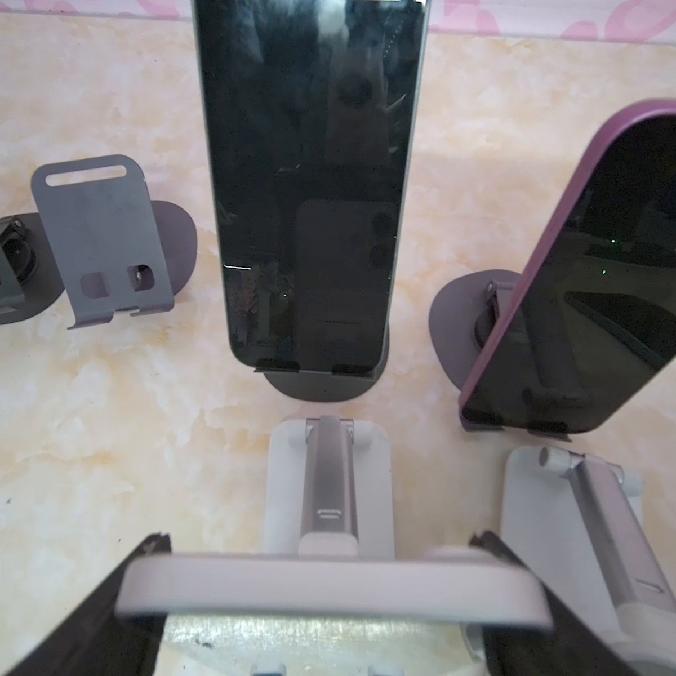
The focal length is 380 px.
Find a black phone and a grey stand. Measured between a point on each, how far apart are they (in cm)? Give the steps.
Black phone: pixel (308, 175), depth ≈ 13.4 cm
Grey stand: pixel (106, 234), depth ≈ 21.3 cm
Difference in the image plane ≈ 11.6 cm
Depth difference = 21.3 − 13.4 = 7.9 cm
Distance = √(difference in the image plane² + depth difference²) = √(11.6² + 7.9²) = 14.0 cm
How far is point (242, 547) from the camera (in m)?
0.20
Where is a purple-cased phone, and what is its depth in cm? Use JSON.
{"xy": [656, 263], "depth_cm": 12.4}
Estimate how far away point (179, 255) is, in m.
0.26
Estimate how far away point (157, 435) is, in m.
0.22
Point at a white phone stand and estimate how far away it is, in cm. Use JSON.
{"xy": [284, 486], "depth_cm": 20.5}
